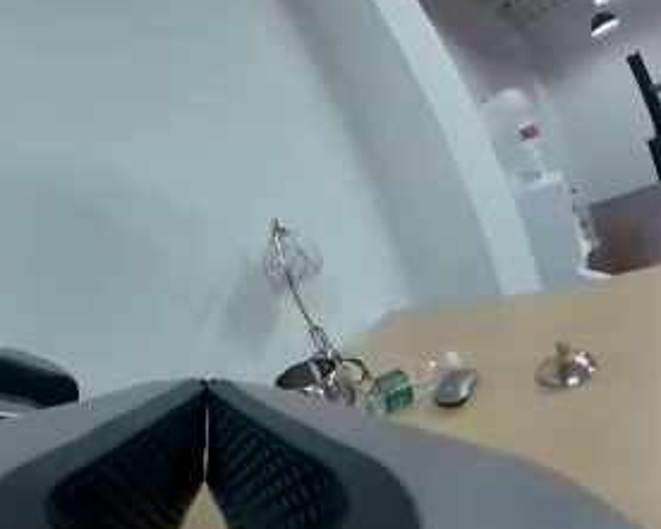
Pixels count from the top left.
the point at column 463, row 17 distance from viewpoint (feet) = 10.8
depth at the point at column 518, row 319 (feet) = 2.7
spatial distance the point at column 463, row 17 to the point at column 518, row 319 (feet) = 12.2
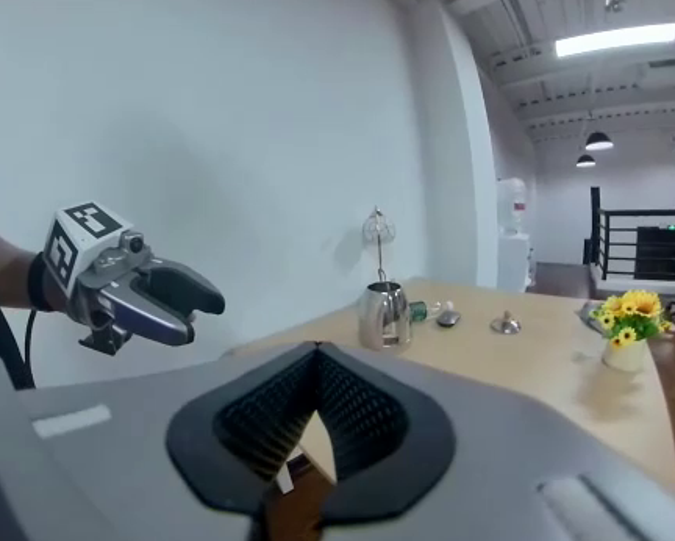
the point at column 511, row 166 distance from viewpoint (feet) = 10.3
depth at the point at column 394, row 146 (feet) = 3.5
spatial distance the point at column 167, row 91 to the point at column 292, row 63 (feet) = 1.6
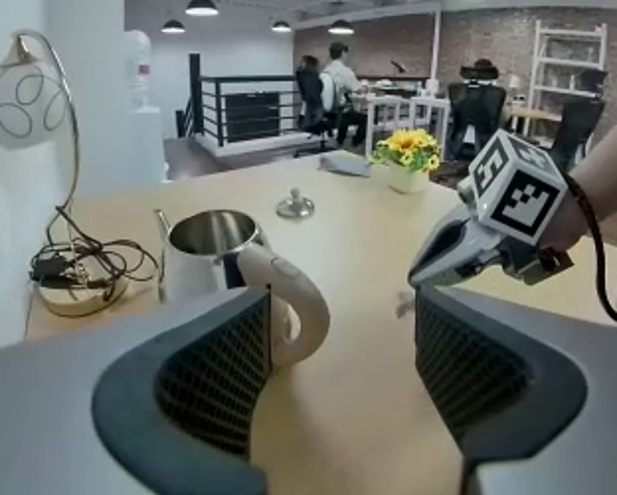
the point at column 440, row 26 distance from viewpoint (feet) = 12.7
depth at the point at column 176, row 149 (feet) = 12.8
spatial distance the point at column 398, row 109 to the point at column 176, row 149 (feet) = 10.2
